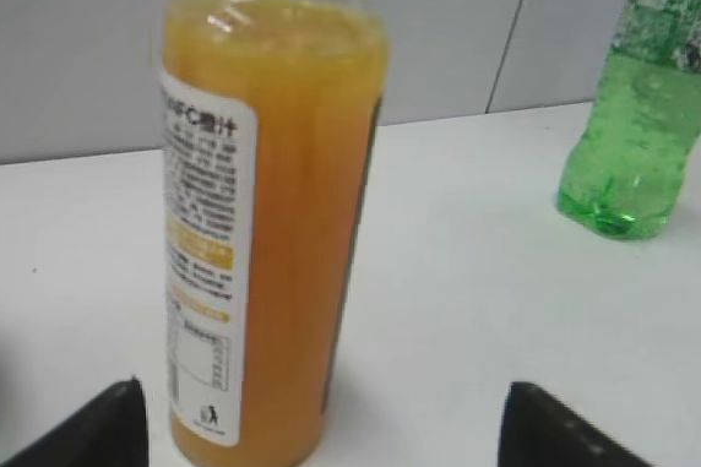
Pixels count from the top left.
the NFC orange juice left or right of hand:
Left.
